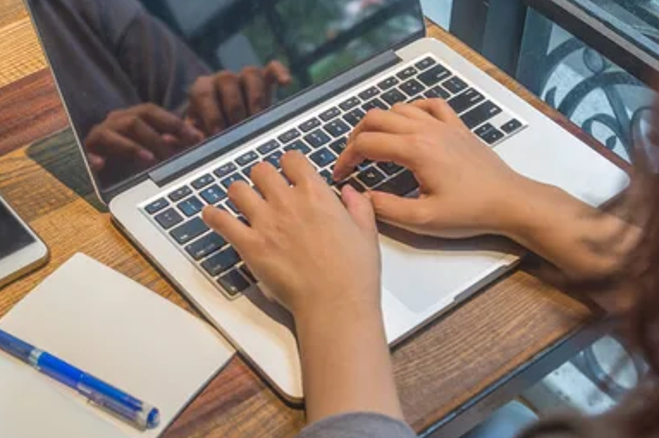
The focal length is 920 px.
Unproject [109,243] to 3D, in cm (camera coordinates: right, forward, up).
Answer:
(-19, 78, -2)

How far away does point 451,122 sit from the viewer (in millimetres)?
816

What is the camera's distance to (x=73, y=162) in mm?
839

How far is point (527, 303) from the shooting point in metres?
0.74

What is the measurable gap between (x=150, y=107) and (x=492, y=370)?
1.16 ft

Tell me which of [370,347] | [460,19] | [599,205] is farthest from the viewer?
[460,19]

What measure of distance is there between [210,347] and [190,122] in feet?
0.70

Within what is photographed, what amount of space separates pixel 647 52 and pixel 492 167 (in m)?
0.39

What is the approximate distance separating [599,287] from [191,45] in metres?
0.39

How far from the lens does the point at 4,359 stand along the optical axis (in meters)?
0.68

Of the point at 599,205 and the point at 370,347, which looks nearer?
the point at 370,347

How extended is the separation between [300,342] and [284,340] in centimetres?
2

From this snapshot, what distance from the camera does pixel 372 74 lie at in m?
0.90

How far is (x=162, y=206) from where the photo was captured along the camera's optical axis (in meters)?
0.78

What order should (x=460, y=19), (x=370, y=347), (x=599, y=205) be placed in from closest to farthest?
(x=370, y=347) < (x=599, y=205) < (x=460, y=19)

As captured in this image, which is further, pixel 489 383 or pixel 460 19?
pixel 460 19

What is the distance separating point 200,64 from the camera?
0.80 metres

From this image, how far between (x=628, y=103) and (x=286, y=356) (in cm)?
70

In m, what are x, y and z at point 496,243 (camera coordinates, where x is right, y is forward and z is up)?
(0.14, 0.76, -0.02)

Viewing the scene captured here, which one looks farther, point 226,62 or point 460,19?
point 460,19

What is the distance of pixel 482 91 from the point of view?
89 cm

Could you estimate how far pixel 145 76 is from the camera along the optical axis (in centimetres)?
76

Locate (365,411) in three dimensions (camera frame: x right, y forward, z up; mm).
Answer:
(25, 626, -132)
